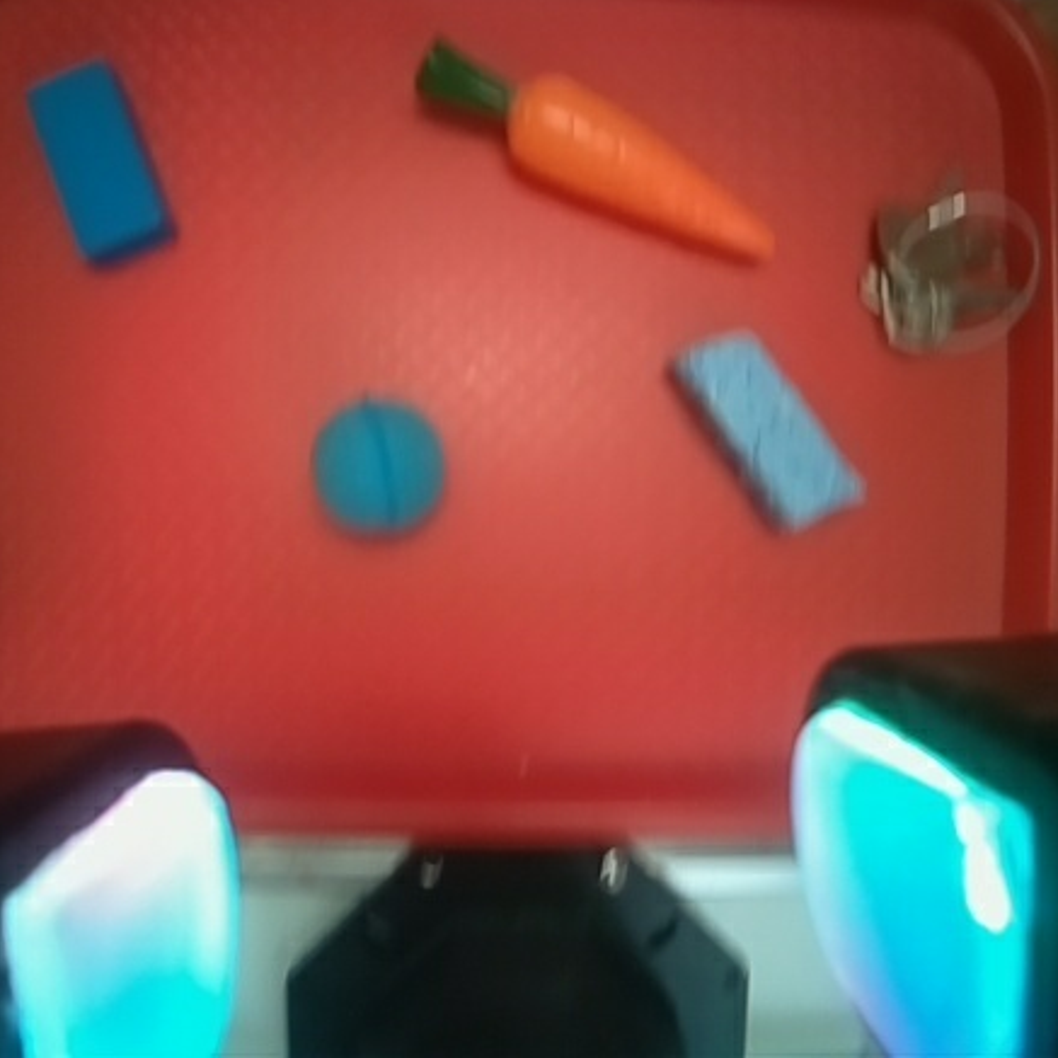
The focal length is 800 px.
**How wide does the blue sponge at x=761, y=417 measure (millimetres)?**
~28 millimetres

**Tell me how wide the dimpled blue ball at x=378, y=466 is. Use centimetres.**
~3.8 centimetres

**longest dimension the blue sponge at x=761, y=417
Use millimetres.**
~68 millimetres

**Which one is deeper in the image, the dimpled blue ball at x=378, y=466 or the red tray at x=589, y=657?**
the red tray

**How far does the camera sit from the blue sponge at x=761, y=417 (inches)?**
~9.9 inches

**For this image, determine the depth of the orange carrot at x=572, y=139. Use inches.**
~9.8 inches

